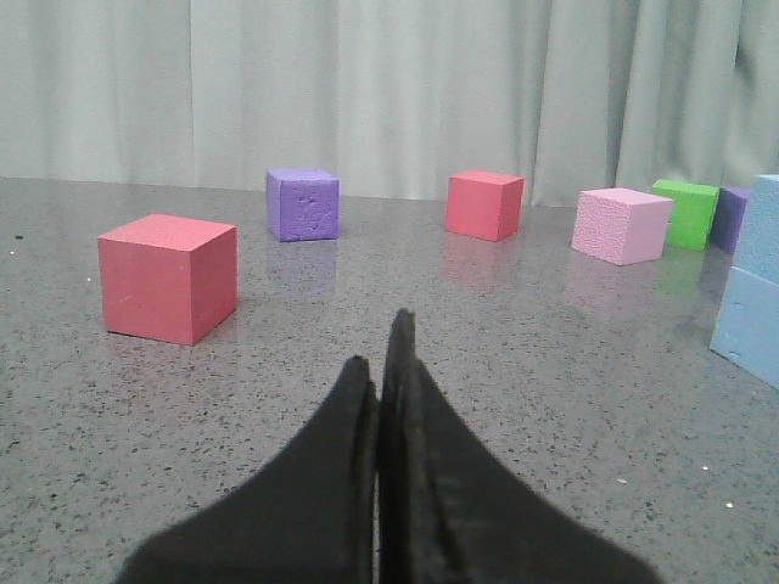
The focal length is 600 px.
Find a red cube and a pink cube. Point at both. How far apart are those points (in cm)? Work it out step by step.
Red cube: pixel (166, 278), depth ≈ 35.2 cm
Pink cube: pixel (621, 224), depth ≈ 56.0 cm
Difference in the image plane ≈ 35.0 cm
Depth difference = 56.0 - 35.2 = 20.8 cm
Total distance = √(difference in the image plane² + depth difference²) = √(35.0² + 20.8²) = 40.7 cm
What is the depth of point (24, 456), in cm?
25.9
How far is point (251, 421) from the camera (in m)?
0.293
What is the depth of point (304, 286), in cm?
46.8
